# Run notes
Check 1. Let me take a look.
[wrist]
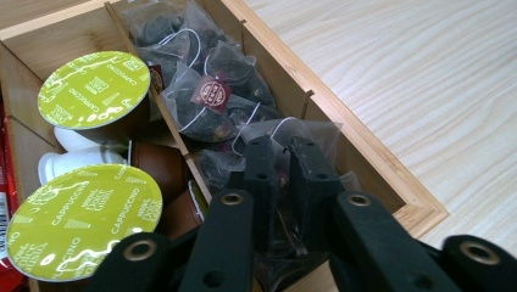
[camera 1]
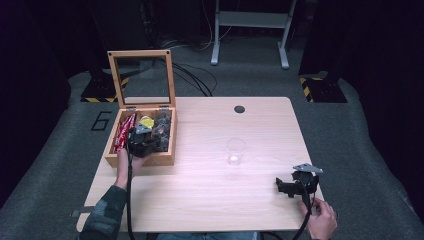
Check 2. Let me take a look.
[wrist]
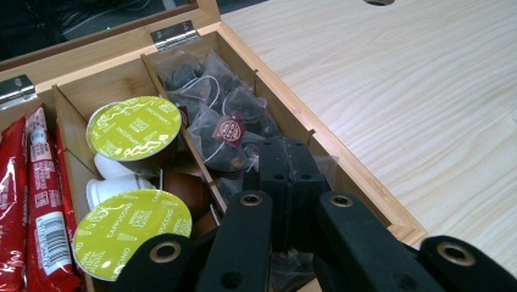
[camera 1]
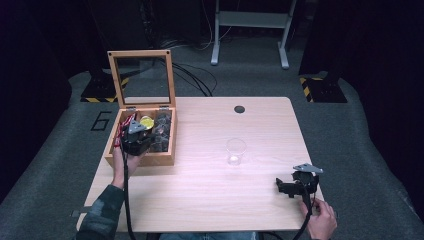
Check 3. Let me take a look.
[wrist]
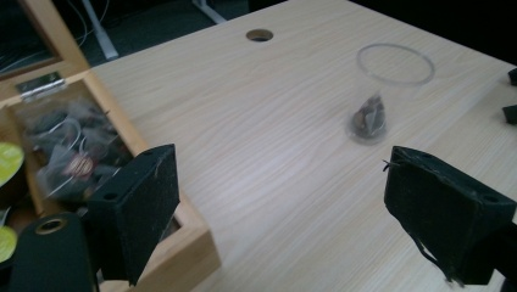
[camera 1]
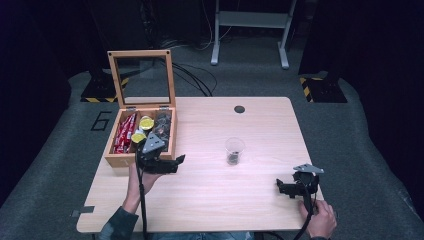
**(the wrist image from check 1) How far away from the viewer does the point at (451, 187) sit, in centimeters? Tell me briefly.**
Somewhere near 18.6 cm.

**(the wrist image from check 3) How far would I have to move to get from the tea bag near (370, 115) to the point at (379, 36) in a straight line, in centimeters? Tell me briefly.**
Estimated: 28.4 cm.

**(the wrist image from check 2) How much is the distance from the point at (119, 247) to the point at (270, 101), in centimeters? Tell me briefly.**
13.4 cm or so.

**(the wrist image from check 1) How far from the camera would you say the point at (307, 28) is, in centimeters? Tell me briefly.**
Estimated at 27.4 cm.

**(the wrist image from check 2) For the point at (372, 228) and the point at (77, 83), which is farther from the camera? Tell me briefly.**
The more distant is the point at (77, 83).

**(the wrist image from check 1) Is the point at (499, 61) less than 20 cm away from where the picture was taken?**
no

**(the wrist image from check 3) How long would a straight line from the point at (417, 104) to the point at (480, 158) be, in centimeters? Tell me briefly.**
Around 10.0 cm, point to point.

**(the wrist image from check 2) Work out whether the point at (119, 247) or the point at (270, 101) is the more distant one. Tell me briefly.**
The point at (270, 101) lies farther out.

